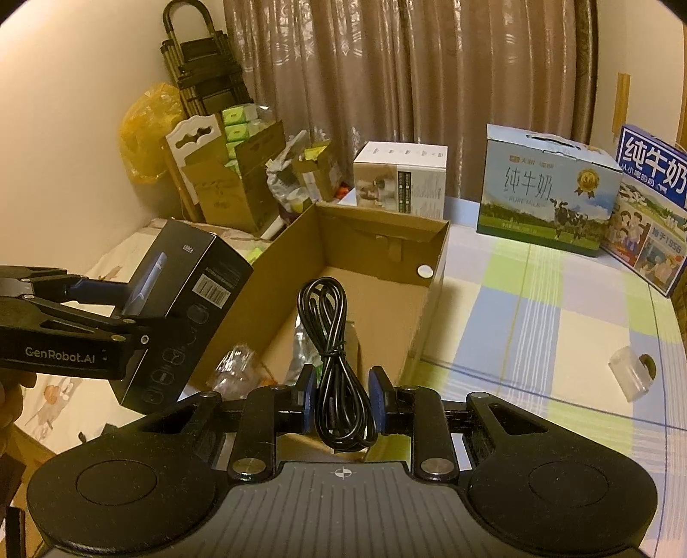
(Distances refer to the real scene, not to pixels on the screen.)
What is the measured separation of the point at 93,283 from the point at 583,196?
0.703 metres

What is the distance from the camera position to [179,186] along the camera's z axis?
4.062 feet

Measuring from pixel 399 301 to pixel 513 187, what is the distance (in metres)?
0.306

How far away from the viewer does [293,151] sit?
3.787 ft

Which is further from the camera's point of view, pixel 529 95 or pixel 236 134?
pixel 236 134

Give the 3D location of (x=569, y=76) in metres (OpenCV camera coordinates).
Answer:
(0.918, -0.899, 0.811)

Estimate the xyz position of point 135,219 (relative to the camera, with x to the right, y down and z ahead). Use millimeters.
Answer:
(-1091, -411, 1389)

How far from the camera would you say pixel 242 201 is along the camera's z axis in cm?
116.2

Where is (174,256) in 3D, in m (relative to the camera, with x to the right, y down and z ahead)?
(-0.113, -0.028, 0.192)

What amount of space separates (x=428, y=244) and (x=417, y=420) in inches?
15.73

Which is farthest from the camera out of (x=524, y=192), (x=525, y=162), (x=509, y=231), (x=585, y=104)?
(x=585, y=104)

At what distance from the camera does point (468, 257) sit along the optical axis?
0.555 m

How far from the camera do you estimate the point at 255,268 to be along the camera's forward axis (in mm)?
393

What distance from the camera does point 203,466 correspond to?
5.4 cm

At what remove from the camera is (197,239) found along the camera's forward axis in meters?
0.189

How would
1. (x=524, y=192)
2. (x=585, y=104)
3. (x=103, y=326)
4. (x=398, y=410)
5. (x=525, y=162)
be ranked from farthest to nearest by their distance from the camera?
(x=585, y=104) > (x=524, y=192) > (x=525, y=162) > (x=103, y=326) > (x=398, y=410)

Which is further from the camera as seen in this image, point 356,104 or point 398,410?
point 356,104

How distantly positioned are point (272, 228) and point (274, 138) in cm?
40.2

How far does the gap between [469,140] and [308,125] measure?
2.893ft

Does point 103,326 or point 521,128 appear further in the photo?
point 521,128

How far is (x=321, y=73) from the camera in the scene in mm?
1364

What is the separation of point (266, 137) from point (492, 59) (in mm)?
1067

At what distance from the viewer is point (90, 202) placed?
113.6 centimetres
